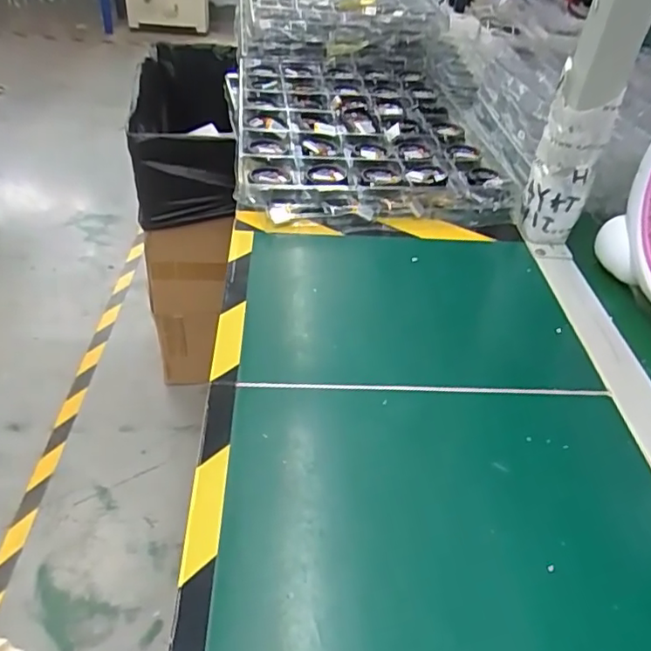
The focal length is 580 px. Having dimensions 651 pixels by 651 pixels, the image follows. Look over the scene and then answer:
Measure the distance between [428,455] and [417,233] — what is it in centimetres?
28.7

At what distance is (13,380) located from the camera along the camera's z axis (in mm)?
1367

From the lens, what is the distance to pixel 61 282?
1635mm

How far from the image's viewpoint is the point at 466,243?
607mm

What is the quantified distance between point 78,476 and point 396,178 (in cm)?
96.1

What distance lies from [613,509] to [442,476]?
0.355 ft

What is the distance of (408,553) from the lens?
33.5 cm

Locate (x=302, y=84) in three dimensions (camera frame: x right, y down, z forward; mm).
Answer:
(-34, -354, 854)

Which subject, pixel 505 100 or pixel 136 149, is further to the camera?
pixel 136 149

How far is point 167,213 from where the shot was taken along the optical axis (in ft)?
3.71

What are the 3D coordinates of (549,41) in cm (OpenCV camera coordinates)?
(40.8, -51.8, 106.2)

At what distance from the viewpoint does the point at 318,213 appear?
594 mm

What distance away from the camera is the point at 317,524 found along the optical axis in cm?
34.4

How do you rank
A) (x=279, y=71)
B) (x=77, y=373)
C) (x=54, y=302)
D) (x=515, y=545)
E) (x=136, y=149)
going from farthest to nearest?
(x=54, y=302)
(x=77, y=373)
(x=136, y=149)
(x=279, y=71)
(x=515, y=545)

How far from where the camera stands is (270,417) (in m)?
0.40

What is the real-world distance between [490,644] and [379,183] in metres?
0.46

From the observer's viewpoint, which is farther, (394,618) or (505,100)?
(505,100)

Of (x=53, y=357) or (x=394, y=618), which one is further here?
(x=53, y=357)

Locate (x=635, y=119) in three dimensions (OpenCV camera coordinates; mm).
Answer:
(355, -236, 666)

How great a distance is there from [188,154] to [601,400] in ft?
2.75

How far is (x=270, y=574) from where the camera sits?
1.047 ft

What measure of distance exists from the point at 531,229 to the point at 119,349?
1.24 m

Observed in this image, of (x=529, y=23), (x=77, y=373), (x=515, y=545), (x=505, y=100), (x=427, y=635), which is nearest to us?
(x=427, y=635)
